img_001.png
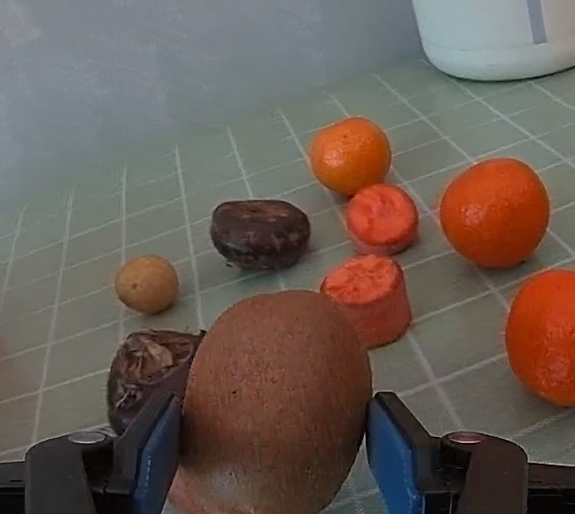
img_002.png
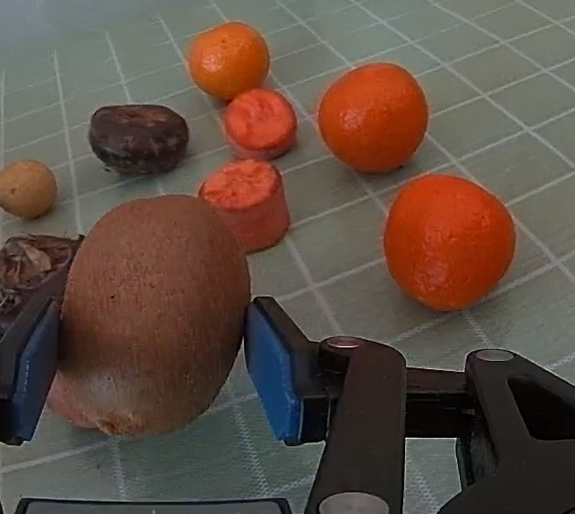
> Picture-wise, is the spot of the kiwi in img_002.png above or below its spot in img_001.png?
above
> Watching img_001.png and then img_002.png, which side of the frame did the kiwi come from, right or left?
right
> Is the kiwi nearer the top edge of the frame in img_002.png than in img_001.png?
yes
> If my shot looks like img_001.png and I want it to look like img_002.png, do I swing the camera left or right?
right
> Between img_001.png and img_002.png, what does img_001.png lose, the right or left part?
right
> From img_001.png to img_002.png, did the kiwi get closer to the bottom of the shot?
no
